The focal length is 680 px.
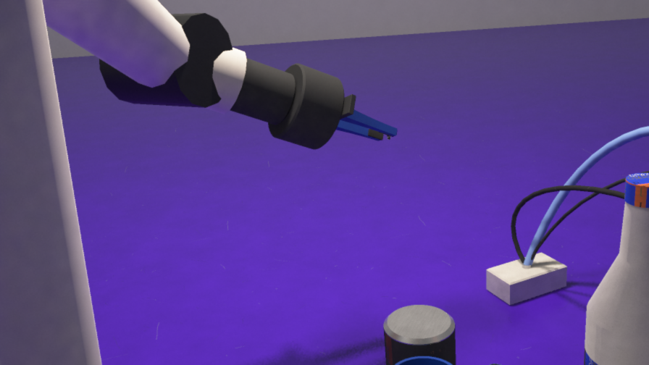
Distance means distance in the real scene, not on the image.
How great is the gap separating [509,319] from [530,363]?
0.097m

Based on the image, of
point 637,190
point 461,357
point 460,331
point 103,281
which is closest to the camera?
point 637,190

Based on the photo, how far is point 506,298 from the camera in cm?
92.7

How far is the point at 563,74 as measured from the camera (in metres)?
2.271

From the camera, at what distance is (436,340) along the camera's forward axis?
67.4cm

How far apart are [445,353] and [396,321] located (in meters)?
0.060

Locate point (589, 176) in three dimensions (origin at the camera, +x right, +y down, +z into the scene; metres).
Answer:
(0.532, -0.012, 1.360)

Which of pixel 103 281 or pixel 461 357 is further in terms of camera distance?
pixel 103 281

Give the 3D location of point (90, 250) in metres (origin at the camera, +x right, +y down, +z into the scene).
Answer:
(-0.425, 0.123, 1.227)

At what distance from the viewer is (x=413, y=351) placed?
2.218 ft

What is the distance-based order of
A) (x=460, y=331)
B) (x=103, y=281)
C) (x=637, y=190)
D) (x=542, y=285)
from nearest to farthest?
1. (x=637, y=190)
2. (x=460, y=331)
3. (x=542, y=285)
4. (x=103, y=281)

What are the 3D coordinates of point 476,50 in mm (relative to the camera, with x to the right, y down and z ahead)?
(643, -558, 2854)

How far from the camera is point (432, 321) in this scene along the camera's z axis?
701mm

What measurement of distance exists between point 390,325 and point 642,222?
28.4 centimetres

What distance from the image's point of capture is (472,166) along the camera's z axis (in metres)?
1.478

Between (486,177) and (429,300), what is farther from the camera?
(486,177)

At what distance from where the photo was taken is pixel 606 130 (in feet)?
5.369

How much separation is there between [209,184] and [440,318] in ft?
2.965

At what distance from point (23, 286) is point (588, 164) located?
2.355ft

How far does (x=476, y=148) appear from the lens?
1.591 m

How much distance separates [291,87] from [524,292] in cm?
45.4

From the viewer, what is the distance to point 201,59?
0.645 m

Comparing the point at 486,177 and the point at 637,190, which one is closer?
the point at 637,190
